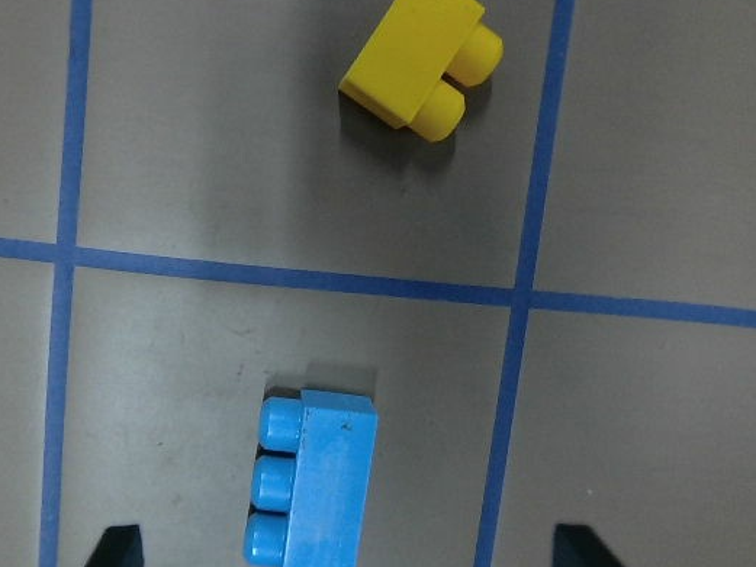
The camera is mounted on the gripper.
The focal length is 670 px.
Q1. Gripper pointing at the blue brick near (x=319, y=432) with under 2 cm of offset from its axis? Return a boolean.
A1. false

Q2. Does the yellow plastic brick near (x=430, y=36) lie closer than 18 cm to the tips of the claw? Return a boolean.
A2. false

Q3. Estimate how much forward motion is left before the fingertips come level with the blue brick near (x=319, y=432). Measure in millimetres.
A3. about 170 mm

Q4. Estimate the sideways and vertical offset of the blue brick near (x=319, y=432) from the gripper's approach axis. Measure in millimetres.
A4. 4 mm left; 31 mm down

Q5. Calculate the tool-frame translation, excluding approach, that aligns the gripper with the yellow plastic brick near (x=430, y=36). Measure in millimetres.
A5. 46 mm right; 157 mm up

